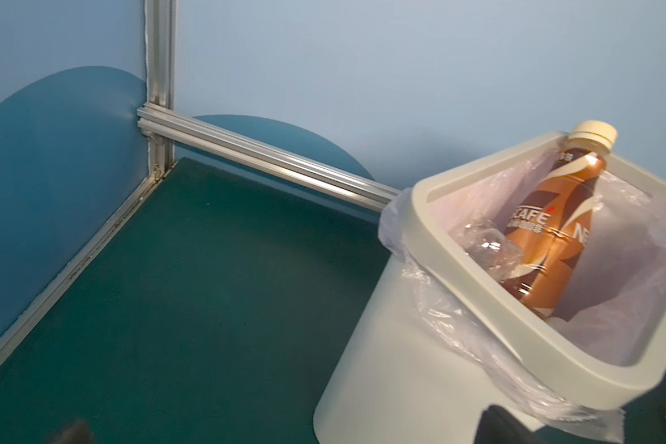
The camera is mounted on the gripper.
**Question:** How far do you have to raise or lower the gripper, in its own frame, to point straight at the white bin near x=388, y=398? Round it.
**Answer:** Shift 0.15 m down.

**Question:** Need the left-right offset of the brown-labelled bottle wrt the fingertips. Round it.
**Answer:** Roughly 0.22 m right.

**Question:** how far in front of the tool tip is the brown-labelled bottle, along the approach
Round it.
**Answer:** Close to 0.20 m.

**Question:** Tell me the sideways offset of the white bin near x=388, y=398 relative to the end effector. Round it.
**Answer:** Estimate: 0.08 m right.

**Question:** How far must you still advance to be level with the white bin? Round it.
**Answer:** Estimated 0.12 m.

